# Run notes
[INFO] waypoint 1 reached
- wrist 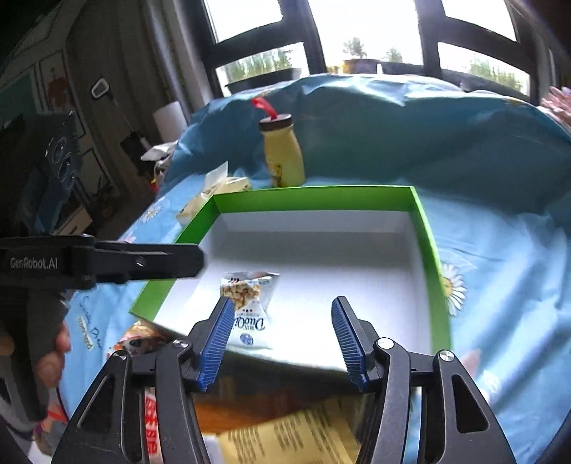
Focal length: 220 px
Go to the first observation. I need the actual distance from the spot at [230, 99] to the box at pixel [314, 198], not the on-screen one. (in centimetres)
49.6 centimetres
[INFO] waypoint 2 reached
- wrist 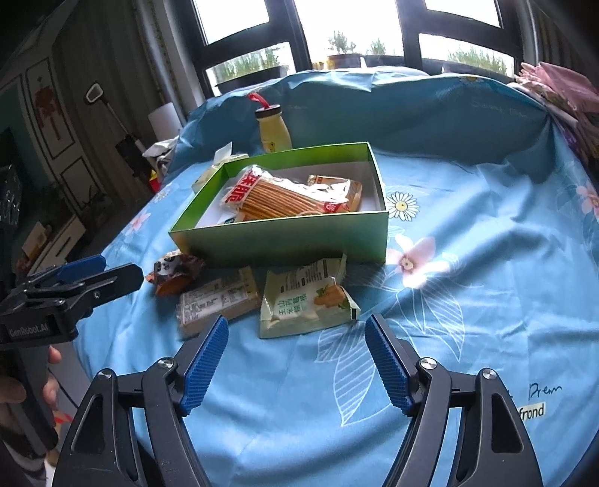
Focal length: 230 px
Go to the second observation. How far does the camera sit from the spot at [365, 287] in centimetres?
23.4 centimetres
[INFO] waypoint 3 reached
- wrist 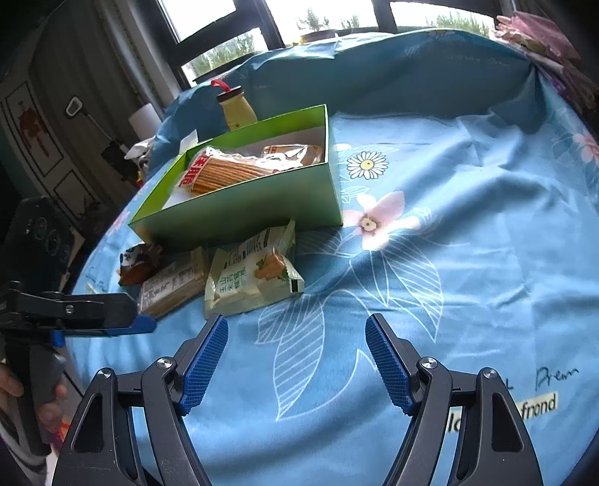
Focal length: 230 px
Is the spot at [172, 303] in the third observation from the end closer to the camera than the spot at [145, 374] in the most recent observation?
no
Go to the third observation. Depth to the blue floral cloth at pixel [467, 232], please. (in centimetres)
16.8 centimetres
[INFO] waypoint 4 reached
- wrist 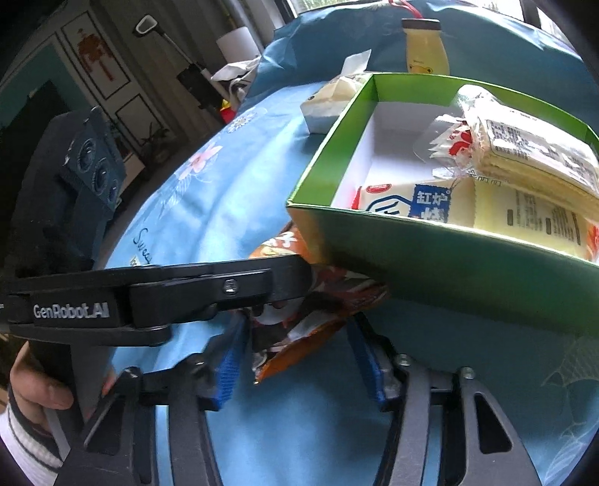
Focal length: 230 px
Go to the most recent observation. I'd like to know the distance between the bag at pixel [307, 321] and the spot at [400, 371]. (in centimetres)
4.7 centimetres
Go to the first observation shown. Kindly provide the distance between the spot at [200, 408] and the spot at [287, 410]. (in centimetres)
7.2 centimetres
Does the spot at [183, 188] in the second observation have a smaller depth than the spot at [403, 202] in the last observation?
no
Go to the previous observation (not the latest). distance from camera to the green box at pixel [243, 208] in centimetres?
21.7 centimetres
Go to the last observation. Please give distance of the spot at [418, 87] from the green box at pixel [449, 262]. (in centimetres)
19.8 centimetres
